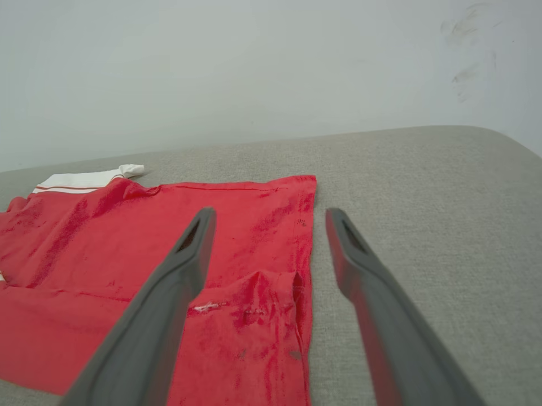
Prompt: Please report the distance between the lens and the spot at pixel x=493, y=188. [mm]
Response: Approximately 297 millimeters

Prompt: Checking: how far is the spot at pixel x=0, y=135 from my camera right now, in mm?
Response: Approximately 701 millimeters

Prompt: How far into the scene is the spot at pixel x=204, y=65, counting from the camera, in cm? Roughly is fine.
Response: Approximately 57 centimeters

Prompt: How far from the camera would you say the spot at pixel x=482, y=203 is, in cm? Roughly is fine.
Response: Approximately 28 centimeters

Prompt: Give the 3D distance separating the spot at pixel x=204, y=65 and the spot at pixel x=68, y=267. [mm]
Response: Approximately 464 millimeters

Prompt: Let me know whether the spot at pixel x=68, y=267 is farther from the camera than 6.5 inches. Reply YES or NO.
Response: YES

